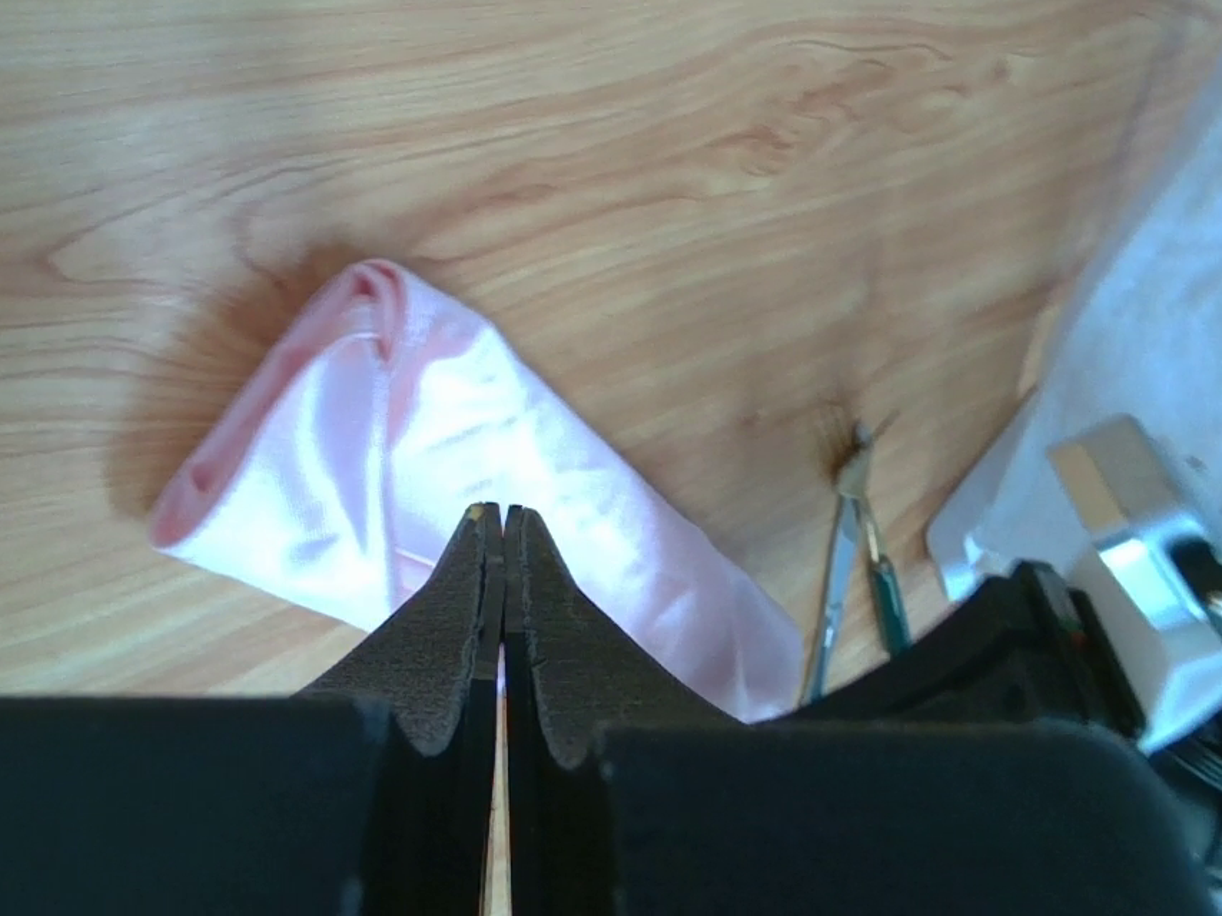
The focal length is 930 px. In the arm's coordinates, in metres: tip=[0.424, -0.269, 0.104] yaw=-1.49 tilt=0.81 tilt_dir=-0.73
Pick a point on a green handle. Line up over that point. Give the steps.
Green handle: at (892, 617)
Going straight down, the gripper lands at: (291, 394)
Error right in the image ≈ 0.315 m
Error up in the image ≈ -0.186 m
Image right, in the arm's axes = (cos(yaw), sin(yaw)) = (cos(-1.49), sin(-1.49)) = (0.081, -0.997)
Image up, in the arm's axes = (-sin(yaw), cos(yaw)) = (0.997, 0.081)
Move = error right * image right + error up * image up = 0.315 * (0.081, -0.997) + (-0.186) * (0.997, 0.081) = (-0.160, -0.329) m
New position = tip + move = (0.424, -0.269) + (-0.160, -0.329) = (0.264, -0.598) m
Distance to move = sqrt((-0.160)^2 + (-0.329)^2) = 0.366 m
Lined up to begin with (within 0.02 m)? 0.366 >= 0.02, so no
